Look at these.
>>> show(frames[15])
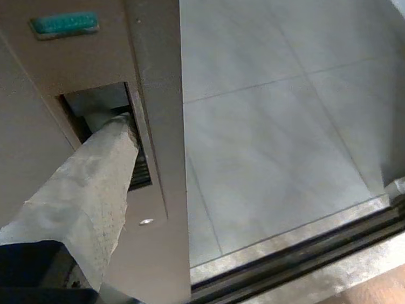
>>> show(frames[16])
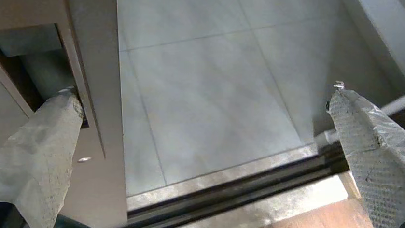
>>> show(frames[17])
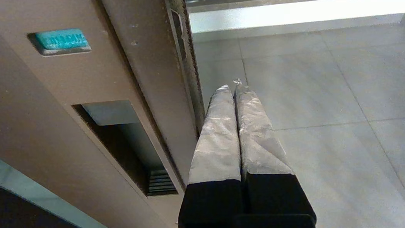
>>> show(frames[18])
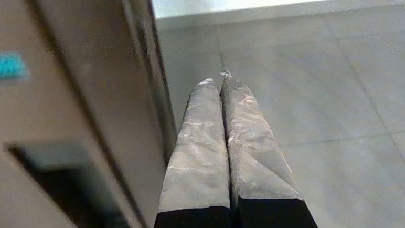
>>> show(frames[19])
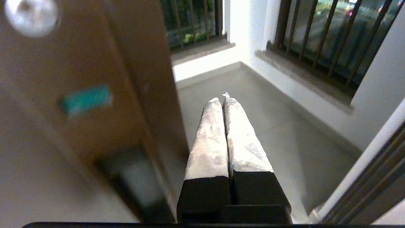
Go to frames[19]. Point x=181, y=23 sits 183.2 centimetres from the camera.
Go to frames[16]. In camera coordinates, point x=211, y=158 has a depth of 127.5 centimetres.
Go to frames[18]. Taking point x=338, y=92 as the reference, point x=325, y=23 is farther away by 28.7 centimetres.
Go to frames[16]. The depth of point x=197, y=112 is 133.4 centimetres.
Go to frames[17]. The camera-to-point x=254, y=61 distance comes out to 166.9 centimetres.
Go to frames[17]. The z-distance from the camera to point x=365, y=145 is 126.1 centimetres.
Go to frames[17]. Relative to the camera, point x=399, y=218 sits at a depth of 105.3 centimetres.
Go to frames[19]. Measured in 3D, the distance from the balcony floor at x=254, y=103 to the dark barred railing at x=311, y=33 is 65.6 centimetres.
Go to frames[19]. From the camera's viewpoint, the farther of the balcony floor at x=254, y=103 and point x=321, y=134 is the balcony floor at x=254, y=103.
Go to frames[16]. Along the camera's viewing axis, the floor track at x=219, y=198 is 118.0 centimetres out.
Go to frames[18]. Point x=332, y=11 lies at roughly 189.7 centimetres from the camera.
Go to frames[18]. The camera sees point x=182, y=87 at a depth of 157.3 centimetres.
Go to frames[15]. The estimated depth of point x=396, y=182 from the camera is 115.4 centimetres.
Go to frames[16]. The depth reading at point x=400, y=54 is 151.5 centimetres.
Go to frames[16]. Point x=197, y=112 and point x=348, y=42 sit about 91.0 centimetres from each other.
